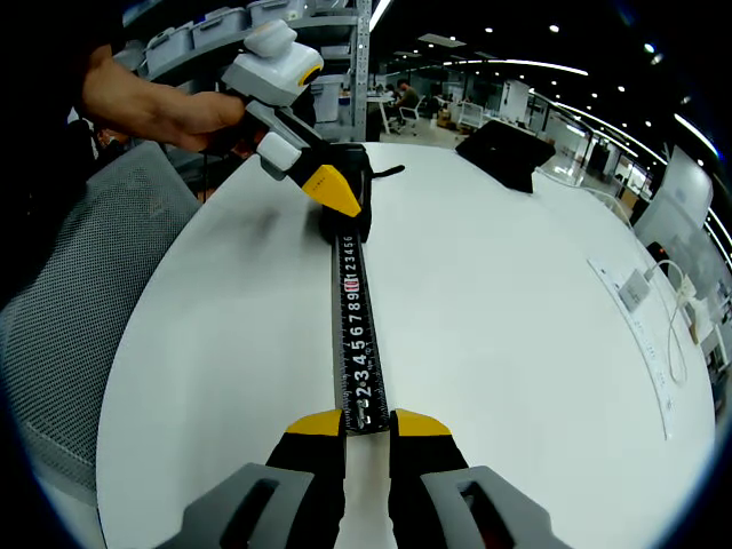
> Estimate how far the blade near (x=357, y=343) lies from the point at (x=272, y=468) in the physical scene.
Looks like 0.090 m.
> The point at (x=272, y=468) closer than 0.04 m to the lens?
no
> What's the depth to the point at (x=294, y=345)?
About 0.156 m.
